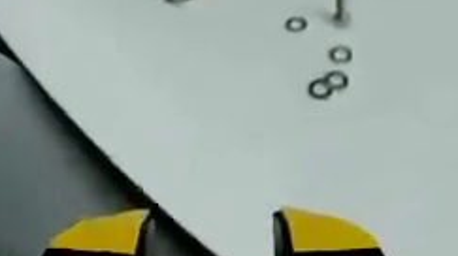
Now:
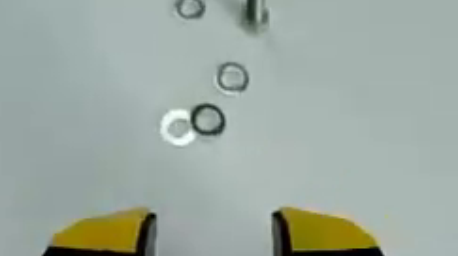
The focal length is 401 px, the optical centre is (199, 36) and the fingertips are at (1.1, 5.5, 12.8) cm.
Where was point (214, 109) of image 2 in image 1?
[338, 73]
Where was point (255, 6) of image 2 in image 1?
[342, 9]
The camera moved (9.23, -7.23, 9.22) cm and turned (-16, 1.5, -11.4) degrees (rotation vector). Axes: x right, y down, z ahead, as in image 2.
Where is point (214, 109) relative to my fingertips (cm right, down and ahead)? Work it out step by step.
Match in image 1: (338, 73)
Lens distortion: small
Corrected for the turn = (338, 73) rotated by (16, -1.5, 11.4) degrees = (328, -13)
Parallax in y = -13 - 109 = -122 px
Pixels from centre = -13 - 36 = -49 px
Depth = (focal length · move down - pixels from centre · move ahead) / parallax = (401 · (-7.23) - (-49) · 9.22) / (-122) = (-2899.23 - (-451.78)) / (-122) = -2447.45 / (-122) = 20.1 cm
Right of the camera = (x - centre x) · depth / focal length = (214 - 199) · 20.1 / 401 = 0.8 cm
Down from the camera = (y - centre y) · depth / focal length = (109 - 36) · 20.1 / 401 = 3.7 cm
From the fingertips = (right, down, depth) - fingertips = (0.8, 3.7, 20.1) - (1.1, 5.5, 12.8) = (-0.3, -1.8, 7.3) cm
Would closing now pinch that exact spot? no
